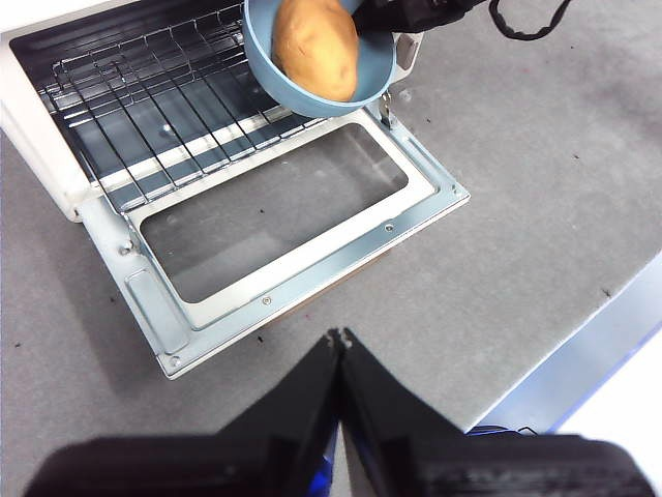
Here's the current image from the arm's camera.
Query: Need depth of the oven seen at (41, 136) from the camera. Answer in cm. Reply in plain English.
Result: Estimated at 30.2cm.
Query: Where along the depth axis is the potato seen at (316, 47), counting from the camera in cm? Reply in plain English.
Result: I'd say 34.2cm.
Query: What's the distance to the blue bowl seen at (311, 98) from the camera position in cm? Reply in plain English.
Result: Its depth is about 34.2cm.
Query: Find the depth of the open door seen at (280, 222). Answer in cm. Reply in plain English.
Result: About 43.7cm.
